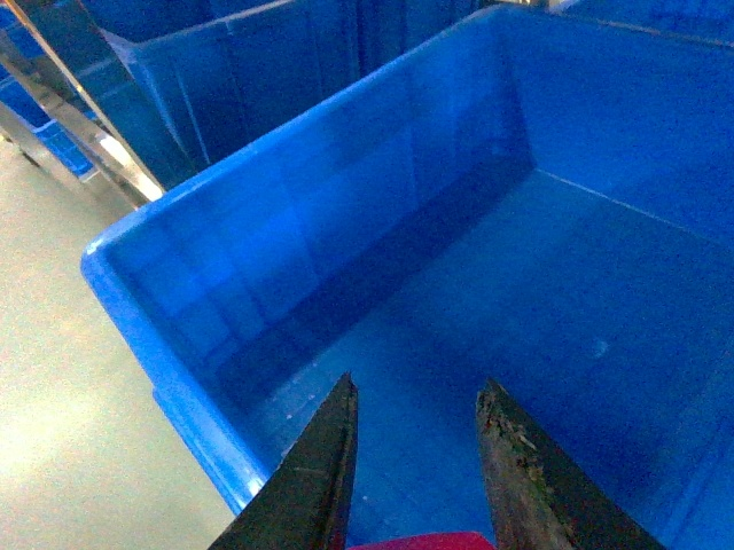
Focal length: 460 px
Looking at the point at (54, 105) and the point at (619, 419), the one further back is the point at (54, 105).
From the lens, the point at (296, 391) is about 368mm away.
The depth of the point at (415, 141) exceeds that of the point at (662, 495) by 140mm.
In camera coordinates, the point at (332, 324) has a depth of 406mm.
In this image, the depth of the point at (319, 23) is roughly 608mm.
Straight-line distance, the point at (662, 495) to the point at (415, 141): 336mm.
